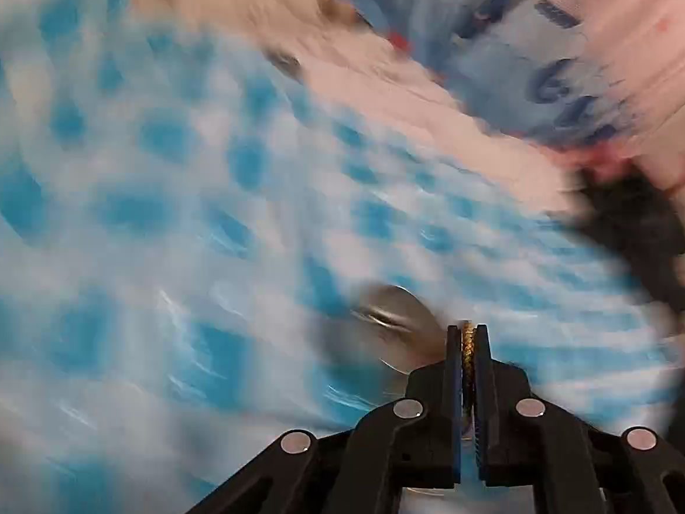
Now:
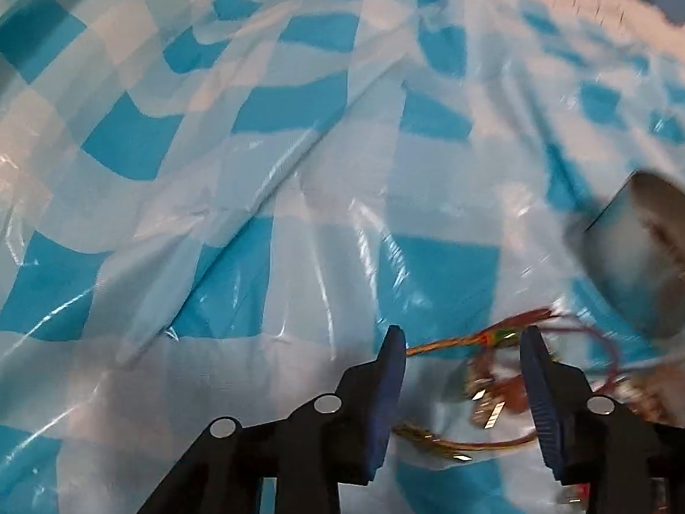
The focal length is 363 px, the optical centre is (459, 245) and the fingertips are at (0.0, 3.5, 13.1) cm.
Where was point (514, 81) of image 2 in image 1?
[295, 198]
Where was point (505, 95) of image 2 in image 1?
[283, 210]
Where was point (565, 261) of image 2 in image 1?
[308, 356]
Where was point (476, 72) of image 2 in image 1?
[268, 186]
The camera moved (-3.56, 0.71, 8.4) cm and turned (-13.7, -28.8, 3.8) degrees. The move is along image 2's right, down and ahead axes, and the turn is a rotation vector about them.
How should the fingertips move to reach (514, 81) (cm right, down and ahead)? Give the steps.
Match in image 1: (295, 198)
Lens distortion: too large to triangulate
Depth by eye ~ 25.5 cm
Right of the camera ~ 4.3 cm
Down from the camera ~ -12.5 cm
From the fingertips = (right, down, depth) - fingertips = (4.3, -12.5, 25.5) - (0.0, 3.5, 13.1) = (4.3, -16.0, 12.4) cm
Between the fingers? no
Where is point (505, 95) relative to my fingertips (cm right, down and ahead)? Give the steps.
Match in image 1: (283, 210)
Lens distortion: too large to triangulate
Depth by eye ~ 25.3 cm
Right of the camera ~ 3.5 cm
Down from the camera ~ -11.2 cm
From the fingertips = (right, down, depth) - fingertips = (3.5, -11.2, 25.3) - (0.0, 3.5, 13.1) = (3.5, -14.7, 12.2) cm
Between the fingers? no
